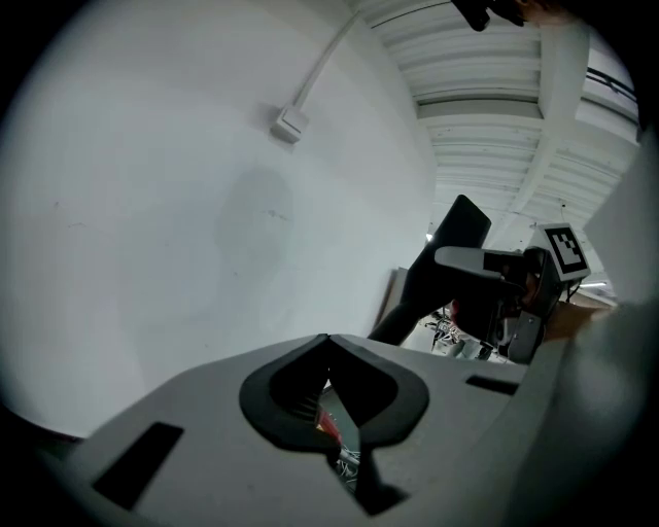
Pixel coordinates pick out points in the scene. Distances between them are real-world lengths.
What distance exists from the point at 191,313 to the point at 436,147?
2556mm

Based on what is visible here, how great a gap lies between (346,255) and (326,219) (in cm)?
20.8

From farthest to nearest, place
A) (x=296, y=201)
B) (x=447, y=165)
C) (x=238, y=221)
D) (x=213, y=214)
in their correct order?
1. (x=447, y=165)
2. (x=296, y=201)
3. (x=238, y=221)
4. (x=213, y=214)

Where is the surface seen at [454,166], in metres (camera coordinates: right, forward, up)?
(1.740, 1.599, 1.335)

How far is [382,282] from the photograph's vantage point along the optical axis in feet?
3.545

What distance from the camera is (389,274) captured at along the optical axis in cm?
114.7

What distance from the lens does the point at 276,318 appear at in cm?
51.6

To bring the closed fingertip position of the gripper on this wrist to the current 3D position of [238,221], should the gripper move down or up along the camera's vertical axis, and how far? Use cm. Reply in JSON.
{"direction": "up", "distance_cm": 15.8}

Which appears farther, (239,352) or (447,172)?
(447,172)

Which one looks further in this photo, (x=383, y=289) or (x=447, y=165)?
(x=447, y=165)

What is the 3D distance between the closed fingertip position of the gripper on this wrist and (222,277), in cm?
38.3

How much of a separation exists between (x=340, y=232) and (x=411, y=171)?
93.9 cm

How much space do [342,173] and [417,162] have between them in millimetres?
1052

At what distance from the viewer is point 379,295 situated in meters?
1.111

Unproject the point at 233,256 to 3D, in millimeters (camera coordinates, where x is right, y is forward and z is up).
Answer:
(-252, 372, 14)

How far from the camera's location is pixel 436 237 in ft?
0.576

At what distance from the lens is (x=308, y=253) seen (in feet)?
1.798

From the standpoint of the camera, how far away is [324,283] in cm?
64.9

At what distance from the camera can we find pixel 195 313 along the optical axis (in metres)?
0.324

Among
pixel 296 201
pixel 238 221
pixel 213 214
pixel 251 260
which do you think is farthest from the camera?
pixel 296 201

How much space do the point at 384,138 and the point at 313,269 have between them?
815mm

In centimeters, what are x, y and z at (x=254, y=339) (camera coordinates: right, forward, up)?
(-25.3, 47.0, -26.3)

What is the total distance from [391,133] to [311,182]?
2.383 feet

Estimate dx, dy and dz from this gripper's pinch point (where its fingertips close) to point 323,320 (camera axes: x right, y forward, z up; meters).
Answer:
(-0.032, 0.597, -0.223)

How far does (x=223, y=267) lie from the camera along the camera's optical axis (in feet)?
1.182

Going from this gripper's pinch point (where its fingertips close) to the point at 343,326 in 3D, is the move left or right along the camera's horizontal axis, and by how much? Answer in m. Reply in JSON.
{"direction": "right", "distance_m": 0.075}

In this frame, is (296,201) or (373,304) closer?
(296,201)
